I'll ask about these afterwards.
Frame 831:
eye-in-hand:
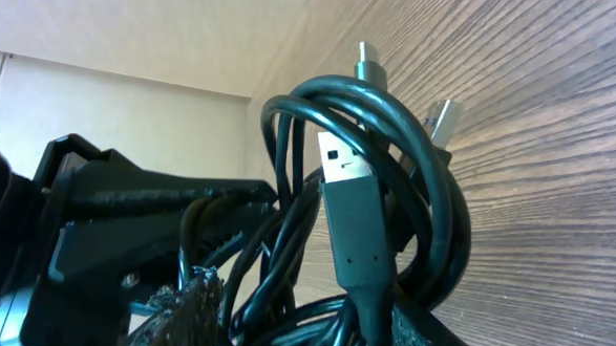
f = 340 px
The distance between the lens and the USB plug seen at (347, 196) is 8.9 cm.
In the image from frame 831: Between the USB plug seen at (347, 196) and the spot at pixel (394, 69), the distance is 30.9 cm.
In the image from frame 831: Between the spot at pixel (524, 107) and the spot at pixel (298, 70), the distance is 47.4 cm.
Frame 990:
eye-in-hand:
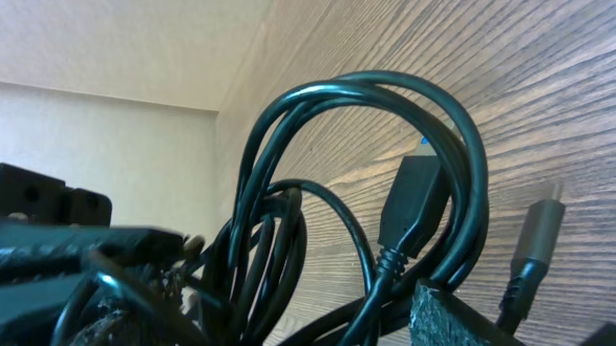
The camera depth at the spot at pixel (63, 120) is 85.1 cm.
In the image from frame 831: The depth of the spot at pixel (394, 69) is 36.3 cm.
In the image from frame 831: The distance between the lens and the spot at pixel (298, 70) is 64.5 cm.
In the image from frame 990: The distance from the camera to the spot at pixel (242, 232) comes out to 12.3 cm.
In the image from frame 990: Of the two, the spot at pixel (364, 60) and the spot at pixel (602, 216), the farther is the spot at pixel (364, 60).
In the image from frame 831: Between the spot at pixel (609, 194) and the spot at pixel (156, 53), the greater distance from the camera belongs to the spot at pixel (156, 53).
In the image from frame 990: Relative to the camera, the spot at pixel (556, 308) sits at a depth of 18.1 cm.
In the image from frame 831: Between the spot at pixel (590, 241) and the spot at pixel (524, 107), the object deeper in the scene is the spot at pixel (524, 107).
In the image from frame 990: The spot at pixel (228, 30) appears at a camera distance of 67.6 cm.
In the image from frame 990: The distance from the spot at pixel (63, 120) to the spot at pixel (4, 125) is 12.1 cm.
